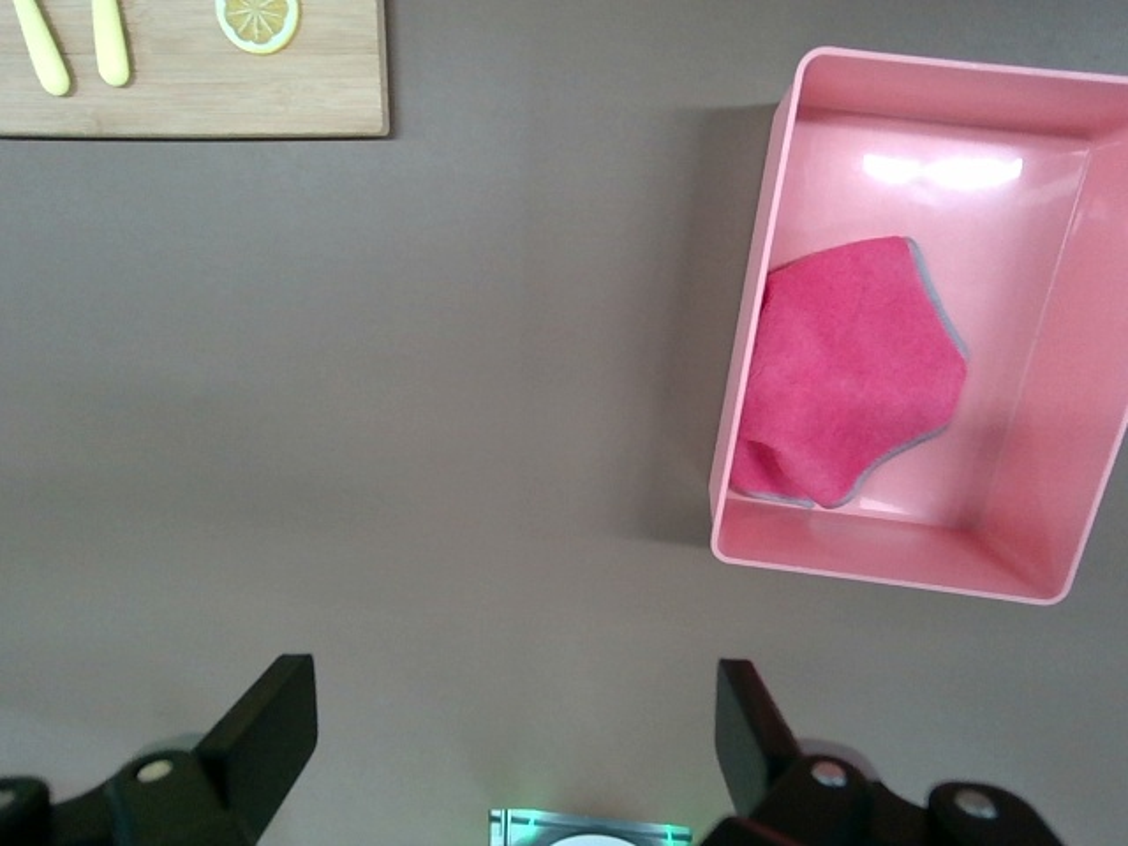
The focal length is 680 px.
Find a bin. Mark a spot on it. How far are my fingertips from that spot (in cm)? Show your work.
Where the fingertips would meet: pixel (523, 674), depth ≈ 16.4 cm
Bin: pixel (1040, 353), depth ≈ 50.0 cm
Forward = object depth - fingertip depth = 50.0 - 16.4 = 33.6 cm
Right of the fingertips ≈ 36.1 cm
Down from the fingertips ≈ -11.3 cm
Total distance = √(forward² + right² + down²) = √(33.6² + 36.1² + (-11.3)²) = 50.6 cm
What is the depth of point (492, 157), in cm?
50.1
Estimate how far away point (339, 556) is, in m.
0.601
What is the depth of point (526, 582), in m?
0.593
